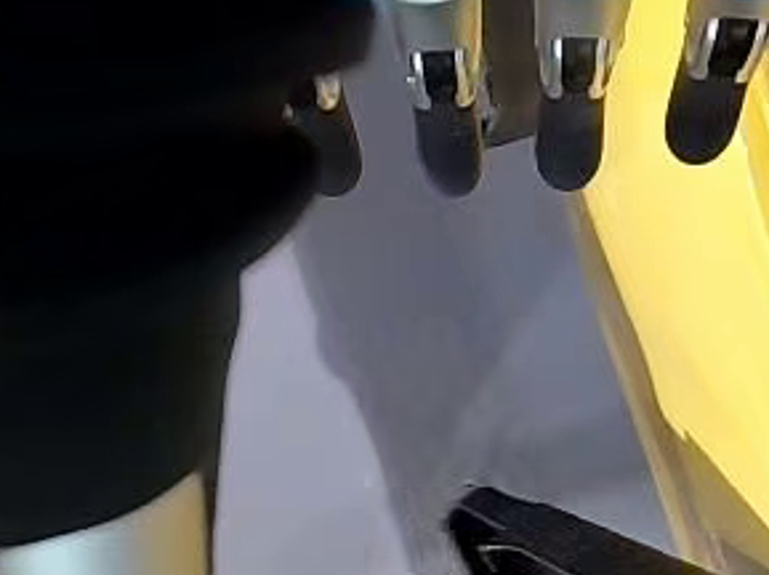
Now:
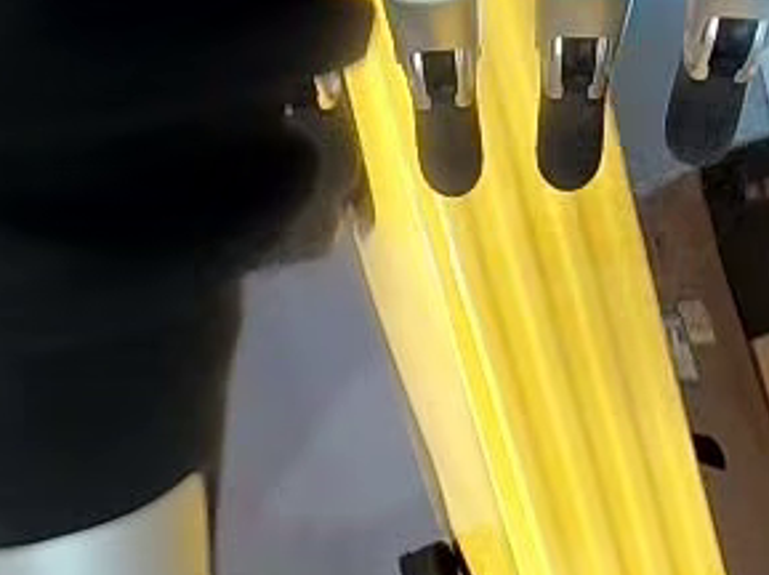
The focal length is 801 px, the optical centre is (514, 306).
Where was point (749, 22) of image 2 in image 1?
on the gripper
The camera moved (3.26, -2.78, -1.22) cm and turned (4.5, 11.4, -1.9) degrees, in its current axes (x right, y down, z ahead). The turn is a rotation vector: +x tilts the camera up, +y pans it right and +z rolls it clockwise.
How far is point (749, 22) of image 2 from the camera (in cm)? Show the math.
Same point in image 1: it moves with the camera, so can't triangulate
Estimated depth ≈ 11.6 cm
